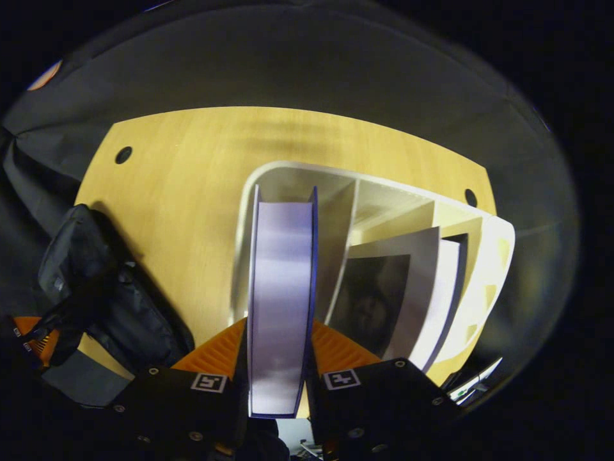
How far does the spot at (139, 161) lie from the point of view of this shot, in centimeters? around 32 centimeters
Compared with the spot at (197, 114), is the spot at (284, 315) closer to the camera? yes
What depth would a depth sensor at the camera report for the spot at (296, 280), in centimeters? around 12 centimeters
Is the spot at (261, 127) nearer than 60 centimeters to the camera or not? yes
